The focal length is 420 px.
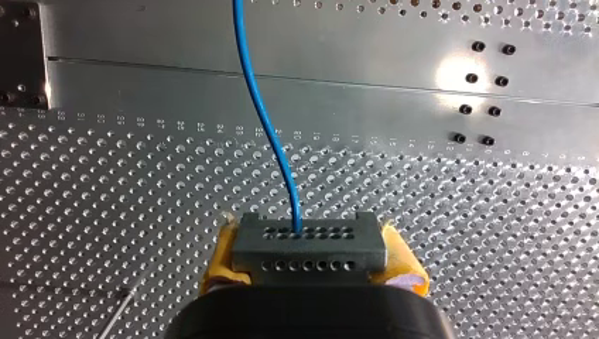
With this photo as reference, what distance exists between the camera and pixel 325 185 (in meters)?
0.456

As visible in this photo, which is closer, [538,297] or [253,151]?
[253,151]

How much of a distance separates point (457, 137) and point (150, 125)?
12.36 inches

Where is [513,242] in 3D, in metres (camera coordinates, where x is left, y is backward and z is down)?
(-0.238, -0.478, 0.068)

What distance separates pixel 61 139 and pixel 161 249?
0.509 ft

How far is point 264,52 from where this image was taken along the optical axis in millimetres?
413

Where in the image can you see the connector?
[308,245]

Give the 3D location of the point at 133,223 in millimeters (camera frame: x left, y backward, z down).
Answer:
(185, -470, 47)

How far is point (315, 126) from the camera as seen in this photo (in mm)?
436

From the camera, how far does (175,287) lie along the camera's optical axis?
1.619 ft

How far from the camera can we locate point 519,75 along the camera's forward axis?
42.2 cm

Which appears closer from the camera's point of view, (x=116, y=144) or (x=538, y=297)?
(x=116, y=144)

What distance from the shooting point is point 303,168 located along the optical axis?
1.480 feet

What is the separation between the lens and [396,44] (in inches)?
16.21

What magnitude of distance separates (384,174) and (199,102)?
0.206 m

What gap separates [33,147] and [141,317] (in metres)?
0.224

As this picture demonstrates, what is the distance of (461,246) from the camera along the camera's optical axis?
1.574 ft

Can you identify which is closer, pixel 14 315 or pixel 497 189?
pixel 497 189
